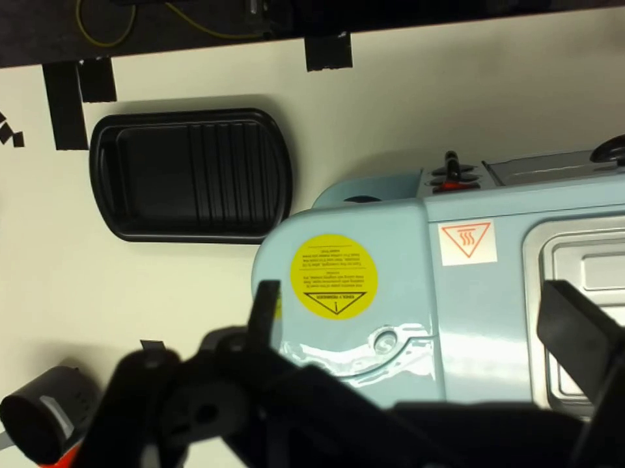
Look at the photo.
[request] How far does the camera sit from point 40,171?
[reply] 64.7 centimeters
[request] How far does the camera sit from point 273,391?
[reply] 9.3 centimeters
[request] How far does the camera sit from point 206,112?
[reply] 53.7 centimeters
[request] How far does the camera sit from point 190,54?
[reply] 54.8 centimeters
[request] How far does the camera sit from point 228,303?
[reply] 62.1 centimeters
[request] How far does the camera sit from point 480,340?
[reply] 33.6 centimeters
